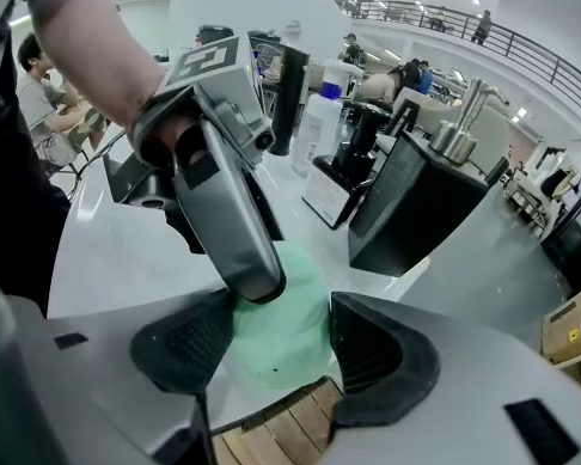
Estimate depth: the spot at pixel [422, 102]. 154.9cm
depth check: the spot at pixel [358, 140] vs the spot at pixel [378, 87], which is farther the spot at pixel [378, 87]
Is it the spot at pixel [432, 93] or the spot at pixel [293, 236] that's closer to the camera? the spot at pixel [293, 236]
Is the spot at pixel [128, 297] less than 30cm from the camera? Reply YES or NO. YES
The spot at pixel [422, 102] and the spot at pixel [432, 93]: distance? 353.9cm
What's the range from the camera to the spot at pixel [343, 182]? 18.5cm
